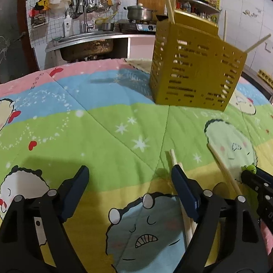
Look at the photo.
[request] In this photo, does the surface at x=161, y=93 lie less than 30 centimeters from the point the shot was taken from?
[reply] yes
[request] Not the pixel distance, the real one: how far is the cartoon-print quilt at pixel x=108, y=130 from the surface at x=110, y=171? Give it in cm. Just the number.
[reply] 5.3
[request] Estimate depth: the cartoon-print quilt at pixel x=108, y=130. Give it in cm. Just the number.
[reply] 15.6
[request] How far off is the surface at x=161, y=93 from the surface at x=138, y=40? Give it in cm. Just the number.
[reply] 98.2
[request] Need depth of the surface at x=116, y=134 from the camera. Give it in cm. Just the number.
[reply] 15.4
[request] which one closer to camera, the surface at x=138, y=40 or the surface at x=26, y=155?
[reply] surface at x=26, y=155
